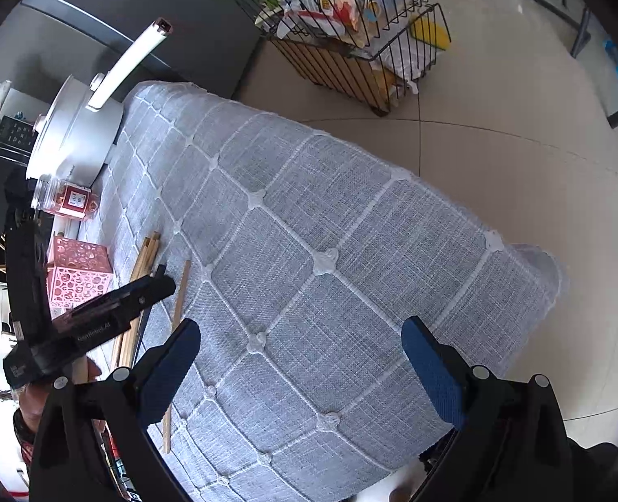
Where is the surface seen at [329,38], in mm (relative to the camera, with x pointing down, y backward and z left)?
(-343, -296, -37)

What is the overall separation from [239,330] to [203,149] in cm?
17.5

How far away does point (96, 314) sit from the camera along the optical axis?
0.113 m

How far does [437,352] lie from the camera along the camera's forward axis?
7.7 cm

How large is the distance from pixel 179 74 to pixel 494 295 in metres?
0.704

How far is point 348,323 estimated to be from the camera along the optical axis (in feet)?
0.442

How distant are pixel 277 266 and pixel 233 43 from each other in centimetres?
78.8

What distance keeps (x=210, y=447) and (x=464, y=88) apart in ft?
2.476

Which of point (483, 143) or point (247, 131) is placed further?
point (483, 143)

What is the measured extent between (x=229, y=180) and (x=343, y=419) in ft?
0.632

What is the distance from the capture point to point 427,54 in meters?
0.364

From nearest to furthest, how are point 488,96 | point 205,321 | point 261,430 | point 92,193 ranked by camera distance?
point 261,430
point 205,321
point 92,193
point 488,96

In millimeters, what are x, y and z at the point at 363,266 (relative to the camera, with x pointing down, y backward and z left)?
(9, -137, -30)

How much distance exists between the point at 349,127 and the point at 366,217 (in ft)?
1.466

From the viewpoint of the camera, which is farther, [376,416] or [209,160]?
[209,160]

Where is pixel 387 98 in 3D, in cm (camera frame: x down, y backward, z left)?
(-28.6, -39.2, -15.0)

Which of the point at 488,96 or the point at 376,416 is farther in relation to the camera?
the point at 488,96

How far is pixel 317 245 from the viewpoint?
15.0 cm

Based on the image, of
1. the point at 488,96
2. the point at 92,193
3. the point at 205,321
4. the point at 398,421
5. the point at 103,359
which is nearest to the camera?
the point at 398,421

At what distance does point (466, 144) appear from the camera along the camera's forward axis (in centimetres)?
40.3

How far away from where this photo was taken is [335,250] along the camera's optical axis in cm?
14.5

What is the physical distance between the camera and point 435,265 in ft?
0.398

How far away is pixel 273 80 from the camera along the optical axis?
0.613 m
